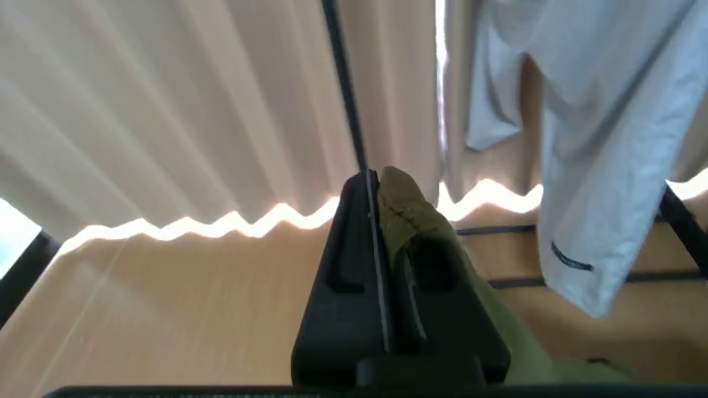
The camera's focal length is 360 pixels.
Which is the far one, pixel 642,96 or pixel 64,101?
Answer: pixel 64,101
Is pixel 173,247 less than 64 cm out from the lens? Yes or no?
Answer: no
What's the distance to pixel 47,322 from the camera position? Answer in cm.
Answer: 110.0
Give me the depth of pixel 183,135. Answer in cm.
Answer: 92.3
